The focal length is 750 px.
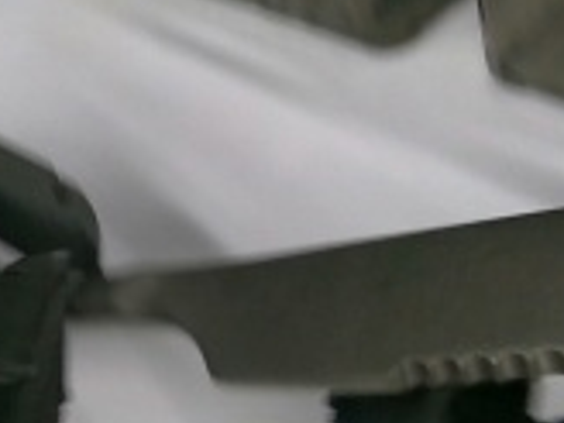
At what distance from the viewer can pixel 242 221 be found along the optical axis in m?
0.223

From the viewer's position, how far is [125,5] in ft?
1.135

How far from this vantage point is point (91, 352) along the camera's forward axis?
0.205m

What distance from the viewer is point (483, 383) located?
75 mm

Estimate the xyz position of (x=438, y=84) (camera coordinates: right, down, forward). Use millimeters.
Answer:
(44, -37, 238)

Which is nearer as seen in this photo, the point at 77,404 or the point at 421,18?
the point at 77,404

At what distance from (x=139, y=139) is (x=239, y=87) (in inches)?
1.57

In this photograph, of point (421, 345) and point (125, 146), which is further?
point (125, 146)

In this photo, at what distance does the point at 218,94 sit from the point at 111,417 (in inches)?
5.10

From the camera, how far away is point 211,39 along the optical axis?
11.79 inches

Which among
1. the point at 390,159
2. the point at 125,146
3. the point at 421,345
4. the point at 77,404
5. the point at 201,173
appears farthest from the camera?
the point at 125,146

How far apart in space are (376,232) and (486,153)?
36 mm

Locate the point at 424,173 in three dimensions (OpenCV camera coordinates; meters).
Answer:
(0.037, -0.010, 0.214)

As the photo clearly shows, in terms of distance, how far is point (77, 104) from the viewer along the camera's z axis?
0.987 feet

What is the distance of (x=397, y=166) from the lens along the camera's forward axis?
220 mm

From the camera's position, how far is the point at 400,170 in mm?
219

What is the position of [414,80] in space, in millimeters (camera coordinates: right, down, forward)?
(38, -39, 243)

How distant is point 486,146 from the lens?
0.703 ft

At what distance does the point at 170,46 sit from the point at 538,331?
25.9cm

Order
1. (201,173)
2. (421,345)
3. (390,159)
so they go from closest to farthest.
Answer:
(421,345), (390,159), (201,173)

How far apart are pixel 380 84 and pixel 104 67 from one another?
126 millimetres

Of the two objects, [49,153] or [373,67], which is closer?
[373,67]

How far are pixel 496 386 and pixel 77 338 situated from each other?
157mm
